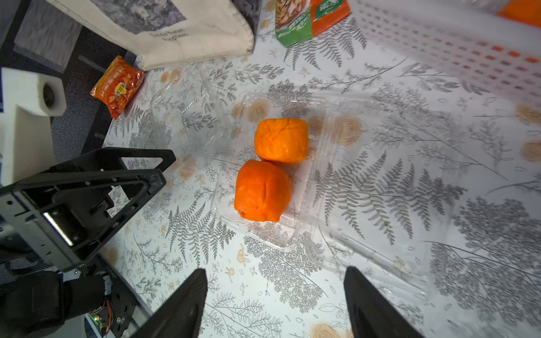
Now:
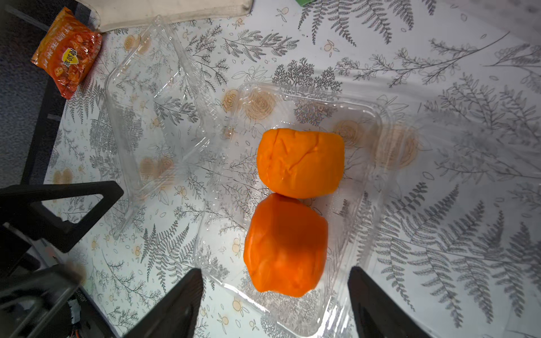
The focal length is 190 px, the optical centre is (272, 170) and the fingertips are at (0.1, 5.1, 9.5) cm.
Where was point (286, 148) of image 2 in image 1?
[270, 129]
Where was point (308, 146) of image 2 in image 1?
[282, 125]
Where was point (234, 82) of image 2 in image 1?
[241, 98]
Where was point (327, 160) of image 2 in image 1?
[294, 133]
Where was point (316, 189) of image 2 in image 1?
[290, 154]
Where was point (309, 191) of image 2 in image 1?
[284, 154]
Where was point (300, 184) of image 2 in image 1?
[278, 150]
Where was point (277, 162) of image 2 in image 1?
[265, 138]
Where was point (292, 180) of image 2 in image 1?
[273, 148]
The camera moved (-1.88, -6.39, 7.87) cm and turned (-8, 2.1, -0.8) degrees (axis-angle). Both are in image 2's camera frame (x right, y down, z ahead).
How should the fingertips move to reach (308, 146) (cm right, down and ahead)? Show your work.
Same point in image 1: (282, 125)
Lens distortion: small, but non-square pixels can throw off triangulation
Depth by eye ≈ 14.3 cm
Right of the camera = (x - centre x) × depth / focal length = (308 - 272) × 14.3 / 190 = 2.7 cm
Down from the camera = (y - centre y) × depth / focal length = (146 - 170) × 14.3 / 190 = -1.8 cm
From the fingertips = (right, down, depth) - fingertips = (2.7, -1.8, 14.3) - (0.1, 5.1, 9.5) = (2.6, -6.9, 4.8) cm
Between the fingers? no
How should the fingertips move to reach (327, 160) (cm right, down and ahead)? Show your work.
Same point in image 1: (294, 133)
Lens distortion: small, but non-square pixels can throw off triangulation
Depth by eye ≈ 14.2 cm
Right of the camera = (x - centre x) × depth / focal length = (327 - 272) × 14.2 / 190 = 4.1 cm
Down from the camera = (y - centre y) × depth / focal length = (160 - 170) × 14.2 / 190 = -0.7 cm
From the fingertips = (right, down, depth) - fingertips = (4.1, -0.7, 14.2) - (0.1, 5.1, 9.5) = (4.0, -5.8, 4.7) cm
Between the fingers? no
